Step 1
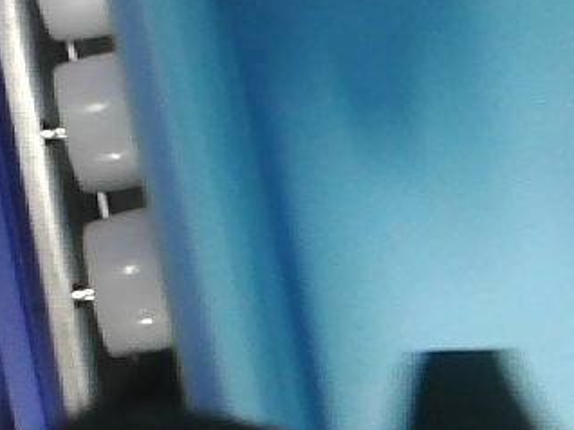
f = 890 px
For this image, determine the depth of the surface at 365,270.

Approximately 0.207 meters.

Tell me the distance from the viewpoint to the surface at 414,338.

I'd estimate 0.208 meters.

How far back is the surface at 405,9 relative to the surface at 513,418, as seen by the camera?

My estimate is 0.117 meters.

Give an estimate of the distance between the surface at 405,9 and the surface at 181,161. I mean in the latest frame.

They're about 0.107 meters apart.

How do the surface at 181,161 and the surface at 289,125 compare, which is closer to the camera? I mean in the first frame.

The nearer one is the surface at 181,161.

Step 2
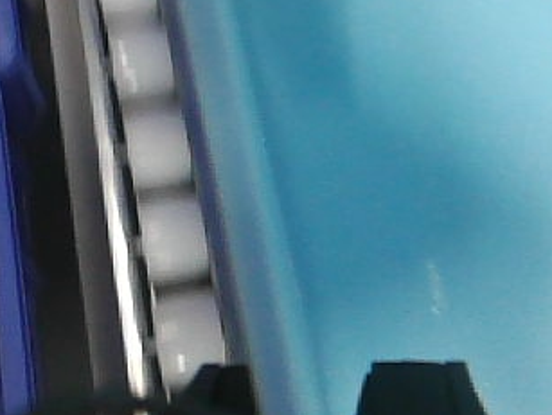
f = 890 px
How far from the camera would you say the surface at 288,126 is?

Roughly 0.227 meters from the viewpoint.

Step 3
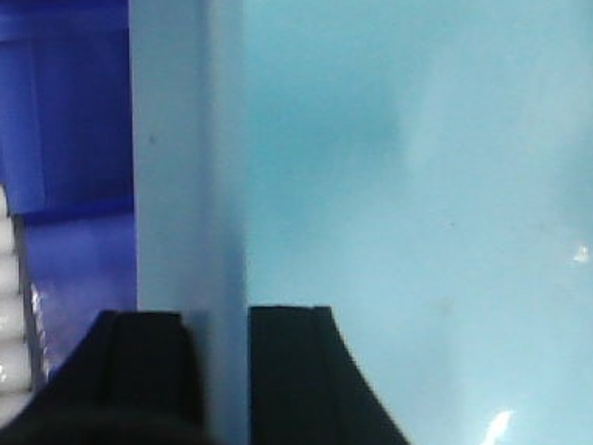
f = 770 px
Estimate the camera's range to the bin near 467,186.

Somewhere near 0.229 meters.

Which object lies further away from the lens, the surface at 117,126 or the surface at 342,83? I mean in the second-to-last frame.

The surface at 117,126, it's more distant.

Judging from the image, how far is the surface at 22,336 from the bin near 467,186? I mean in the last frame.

Roughly 0.364 meters.

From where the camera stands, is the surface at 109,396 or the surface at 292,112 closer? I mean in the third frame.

The surface at 109,396 is the nearer one.

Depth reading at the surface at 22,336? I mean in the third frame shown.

Roughly 0.499 meters.

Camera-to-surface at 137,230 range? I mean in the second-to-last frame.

Its depth is about 0.261 meters.

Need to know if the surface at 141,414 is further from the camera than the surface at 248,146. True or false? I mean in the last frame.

False

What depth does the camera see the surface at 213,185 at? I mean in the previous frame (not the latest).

0.242 meters.

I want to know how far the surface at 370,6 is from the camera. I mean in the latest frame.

I'd estimate 0.238 meters.

